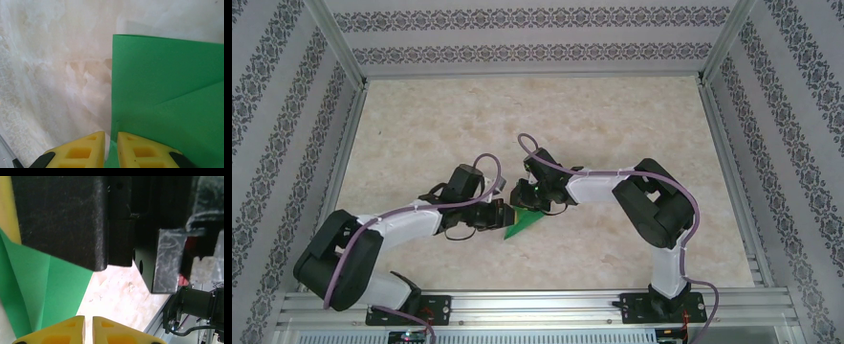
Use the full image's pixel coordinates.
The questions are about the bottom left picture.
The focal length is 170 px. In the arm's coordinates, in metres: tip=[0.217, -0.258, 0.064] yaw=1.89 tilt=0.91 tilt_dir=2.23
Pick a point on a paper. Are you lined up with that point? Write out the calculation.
Paper: at (38, 286)
Where the gripper would land if it went straight down: (38, 301)
Error right in the picture ≈ 0.000 m
Error up in the picture ≈ 0.012 m
Picture right, in the arm's axes = (cos(yaw), sin(yaw)) = (cos(1.89), sin(1.89)) = (-0.314, 0.949)
Picture up, in the arm's axes = (-sin(yaw), cos(yaw)) = (-0.949, -0.314)
Move = error right × picture right + error up × picture up = 0.000 × (-0.314, 0.949) + 0.012 × (-0.949, -0.314) = (-0.011, -0.004) m
Target = tip + move = (0.217, -0.258) + (-0.011, -0.004) = (0.206, -0.262) m
Distance to move = √((-0.011)² + (-0.004)²) = 0.012 m
Lined up (within 0.02 m)? 0.012 < 0.02, so yes
